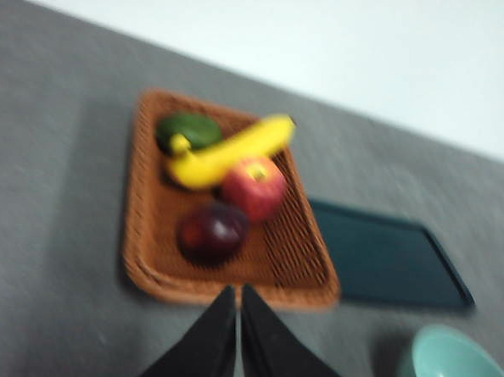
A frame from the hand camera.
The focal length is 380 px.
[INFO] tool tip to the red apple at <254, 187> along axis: 271 mm
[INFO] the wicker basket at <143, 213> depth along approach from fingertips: 194 mm
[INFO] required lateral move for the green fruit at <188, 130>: Left
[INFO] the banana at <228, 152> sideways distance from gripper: Left by 13 mm
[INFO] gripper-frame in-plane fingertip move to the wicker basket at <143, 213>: Left by 81 mm; down by 49 mm
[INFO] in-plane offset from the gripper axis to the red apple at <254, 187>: Right by 15 mm; down by 52 mm
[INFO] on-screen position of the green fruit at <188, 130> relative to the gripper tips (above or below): Above
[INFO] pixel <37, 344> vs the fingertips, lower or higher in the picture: Lower
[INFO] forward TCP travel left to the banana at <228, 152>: 330 mm
